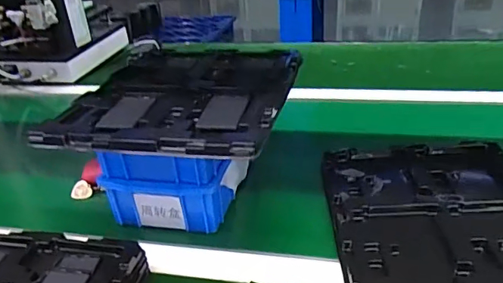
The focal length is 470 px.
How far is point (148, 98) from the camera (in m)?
0.505
